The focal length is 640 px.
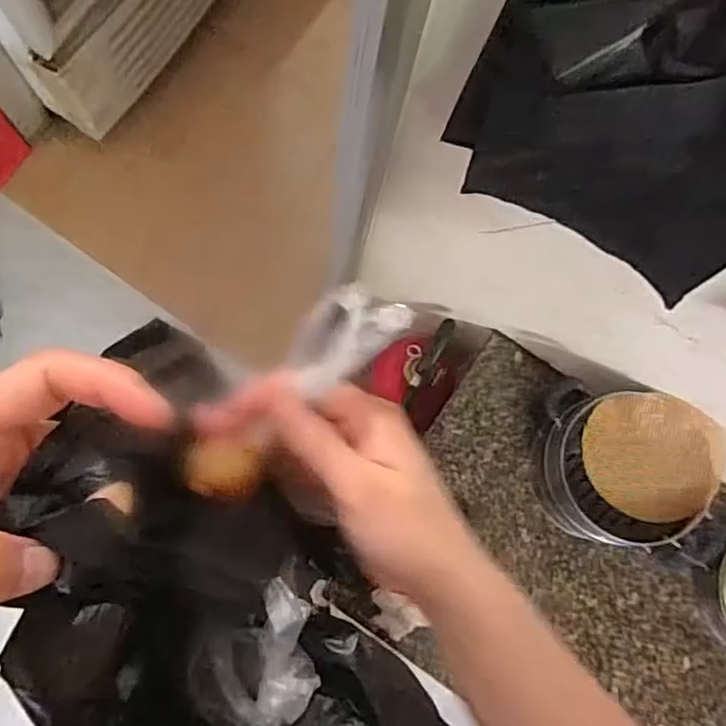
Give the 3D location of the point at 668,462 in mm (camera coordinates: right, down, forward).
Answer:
(363, 119, 799)

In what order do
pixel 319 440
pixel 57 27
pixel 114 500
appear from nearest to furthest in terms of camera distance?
pixel 114 500 → pixel 319 440 → pixel 57 27

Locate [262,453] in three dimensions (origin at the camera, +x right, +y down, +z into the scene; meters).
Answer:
(-0.046, 0.041, 0.290)

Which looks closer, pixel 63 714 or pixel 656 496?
pixel 63 714

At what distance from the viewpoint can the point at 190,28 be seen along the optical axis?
140.4 centimetres

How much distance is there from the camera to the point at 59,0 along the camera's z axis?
1.082 metres

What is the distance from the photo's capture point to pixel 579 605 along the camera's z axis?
0.895m

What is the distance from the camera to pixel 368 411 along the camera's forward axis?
11.44 inches

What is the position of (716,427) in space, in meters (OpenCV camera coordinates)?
(0.407, 0.075, 0.778)

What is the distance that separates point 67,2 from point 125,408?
3.957 feet

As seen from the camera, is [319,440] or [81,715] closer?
[319,440]

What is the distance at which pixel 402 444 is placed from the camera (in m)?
0.286

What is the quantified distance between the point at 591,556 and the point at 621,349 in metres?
0.292

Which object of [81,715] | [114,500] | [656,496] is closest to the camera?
[114,500]

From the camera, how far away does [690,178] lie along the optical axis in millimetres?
408

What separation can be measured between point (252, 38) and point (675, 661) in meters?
1.358

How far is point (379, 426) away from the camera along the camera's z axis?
28.8 cm

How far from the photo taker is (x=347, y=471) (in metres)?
0.277

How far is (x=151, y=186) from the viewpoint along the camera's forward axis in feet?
4.611

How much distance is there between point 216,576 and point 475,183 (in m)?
0.358

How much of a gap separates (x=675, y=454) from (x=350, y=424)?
637 mm

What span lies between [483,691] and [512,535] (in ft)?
2.049

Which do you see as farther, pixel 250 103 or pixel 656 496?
pixel 250 103
